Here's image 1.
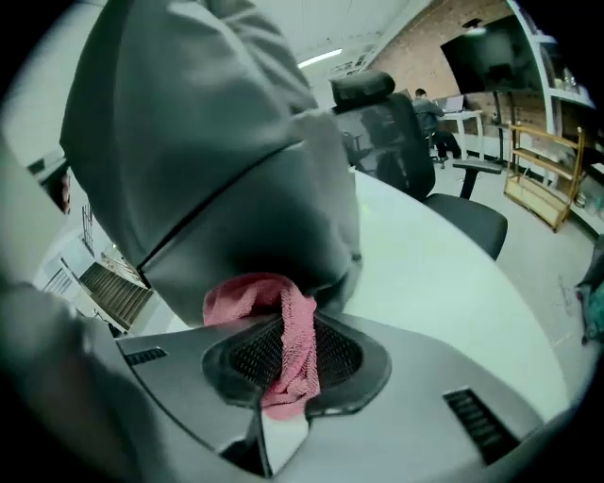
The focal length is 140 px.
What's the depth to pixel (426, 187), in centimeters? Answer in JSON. {"estimate_cm": 61.6}
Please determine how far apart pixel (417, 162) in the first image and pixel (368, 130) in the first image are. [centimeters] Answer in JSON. {"estimate_cm": 31.7}
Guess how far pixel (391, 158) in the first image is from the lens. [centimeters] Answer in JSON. {"estimate_cm": 56.7}
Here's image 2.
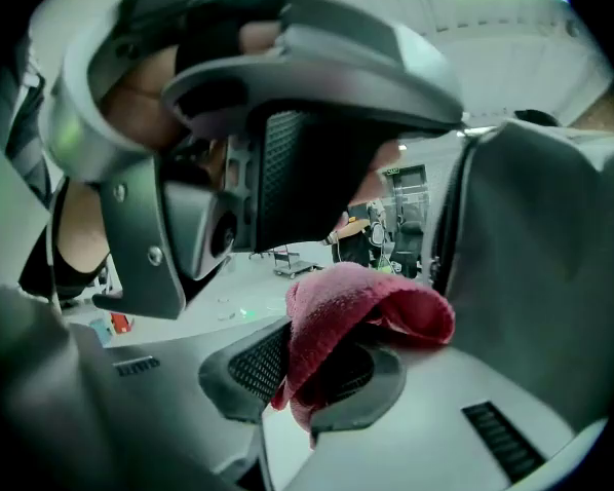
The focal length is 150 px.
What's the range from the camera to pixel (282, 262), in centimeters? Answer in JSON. {"estimate_cm": 348.6}
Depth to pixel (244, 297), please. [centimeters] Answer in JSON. {"estimate_cm": 249.5}
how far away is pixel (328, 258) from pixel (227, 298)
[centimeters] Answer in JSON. {"estimate_cm": 229.7}
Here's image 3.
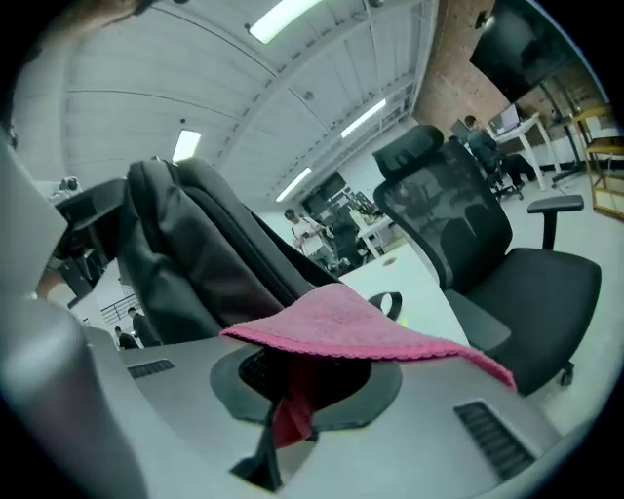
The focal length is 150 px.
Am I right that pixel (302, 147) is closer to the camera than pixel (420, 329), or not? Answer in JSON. {"estimate": false}
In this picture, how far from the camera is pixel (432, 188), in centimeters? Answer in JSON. {"estimate_cm": 48.5}
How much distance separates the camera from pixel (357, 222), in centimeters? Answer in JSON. {"estimate_cm": 171.6}
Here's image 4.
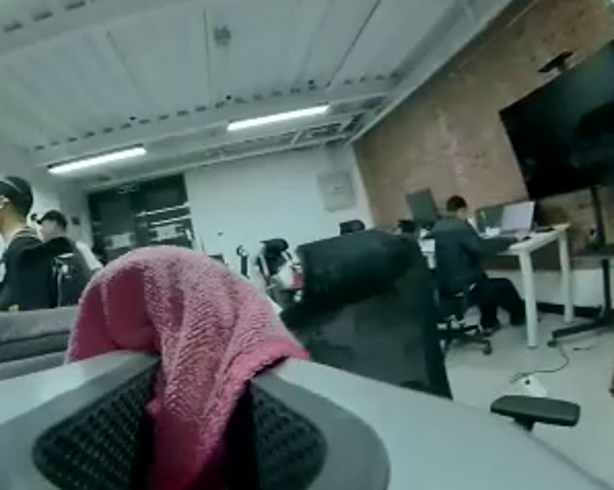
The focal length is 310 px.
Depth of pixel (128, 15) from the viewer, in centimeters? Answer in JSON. {"estimate_cm": 137.5}
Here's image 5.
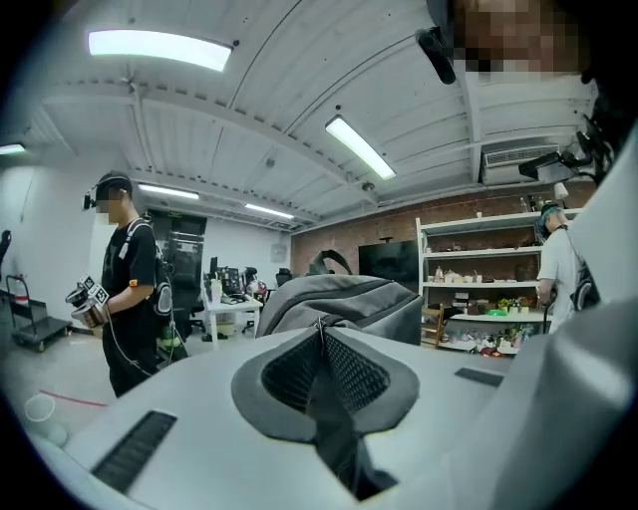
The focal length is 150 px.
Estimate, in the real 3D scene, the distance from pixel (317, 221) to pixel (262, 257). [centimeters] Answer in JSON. {"estimate_cm": 215.0}
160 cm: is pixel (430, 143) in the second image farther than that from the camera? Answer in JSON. {"estimate": true}
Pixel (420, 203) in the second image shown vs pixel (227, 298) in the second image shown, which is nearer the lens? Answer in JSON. {"estimate": "pixel (227, 298) in the second image shown"}
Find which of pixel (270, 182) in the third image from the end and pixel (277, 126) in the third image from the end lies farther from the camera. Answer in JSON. {"estimate": "pixel (270, 182) in the third image from the end"}
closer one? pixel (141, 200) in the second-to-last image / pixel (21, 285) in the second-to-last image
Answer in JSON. {"estimate": "pixel (21, 285) in the second-to-last image"}
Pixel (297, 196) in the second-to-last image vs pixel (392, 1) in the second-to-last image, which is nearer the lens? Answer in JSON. {"estimate": "pixel (392, 1) in the second-to-last image"}
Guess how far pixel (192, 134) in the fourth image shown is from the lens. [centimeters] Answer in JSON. {"estimate_cm": 392.0}
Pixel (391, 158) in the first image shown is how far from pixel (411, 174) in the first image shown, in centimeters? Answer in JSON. {"estimate_cm": 14.3}
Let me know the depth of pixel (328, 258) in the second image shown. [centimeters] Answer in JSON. {"estimate_cm": 365.0}
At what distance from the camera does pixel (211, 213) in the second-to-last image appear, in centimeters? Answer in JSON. {"estimate_cm": 449.5}
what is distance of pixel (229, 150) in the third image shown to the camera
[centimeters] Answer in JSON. {"estimate_cm": 178.9}
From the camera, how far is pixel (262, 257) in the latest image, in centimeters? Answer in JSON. {"estimate_cm": 482.1}
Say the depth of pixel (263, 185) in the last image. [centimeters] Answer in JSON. {"estimate_cm": 300.3}
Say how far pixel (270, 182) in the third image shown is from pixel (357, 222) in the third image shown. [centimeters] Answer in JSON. {"estimate_cm": 285.3}
